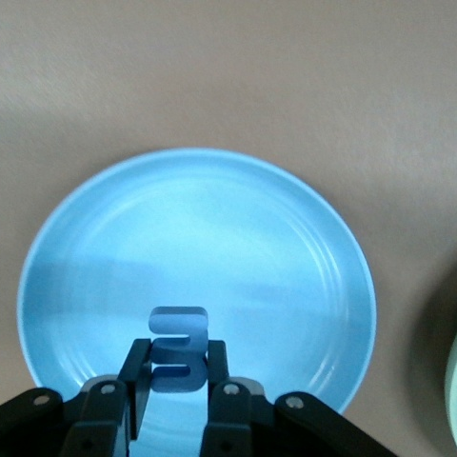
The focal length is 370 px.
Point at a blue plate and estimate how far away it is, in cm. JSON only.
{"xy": [216, 230], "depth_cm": 20.8}
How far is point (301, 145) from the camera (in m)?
0.199
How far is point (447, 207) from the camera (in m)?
0.204
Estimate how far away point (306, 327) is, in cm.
21.6
